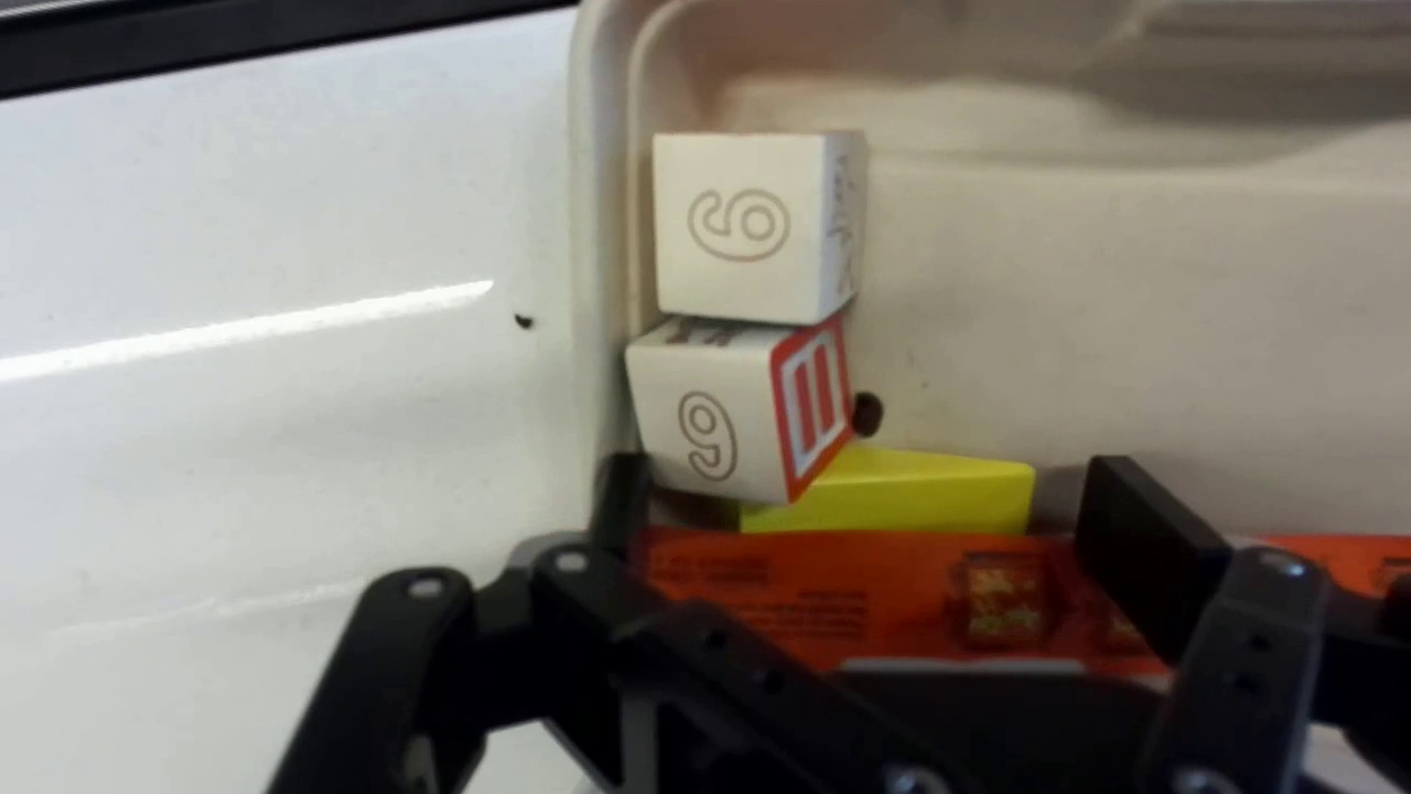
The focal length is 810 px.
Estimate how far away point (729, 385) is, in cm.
13.7
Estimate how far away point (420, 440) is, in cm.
17.7
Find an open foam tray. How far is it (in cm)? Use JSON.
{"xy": [1102, 243], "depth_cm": 15.2}
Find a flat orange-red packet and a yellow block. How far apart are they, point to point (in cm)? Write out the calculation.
Flat orange-red packet: at (794, 600), depth ~ 15.3 cm
Yellow block: at (893, 493), depth ~ 15.7 cm
Offset in the image plane ~ 2.8 cm
Depth offset = 15.7 - 15.3 = 0.4 cm
Total distance = sqrt(offset in the image plane**2 + depth offset**2) = sqrt(2.8**2 + 0.4**2) = 2.8 cm
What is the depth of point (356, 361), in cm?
17.0
